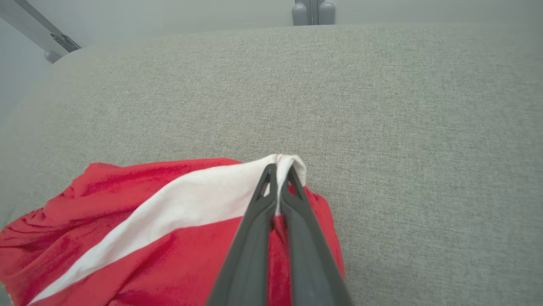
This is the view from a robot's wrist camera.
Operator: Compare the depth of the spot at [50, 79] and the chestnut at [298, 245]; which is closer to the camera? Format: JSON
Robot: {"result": null}
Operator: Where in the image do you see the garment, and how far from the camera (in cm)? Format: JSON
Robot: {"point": [169, 220], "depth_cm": 13.8}
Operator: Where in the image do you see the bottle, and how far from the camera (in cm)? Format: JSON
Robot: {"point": null, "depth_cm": null}
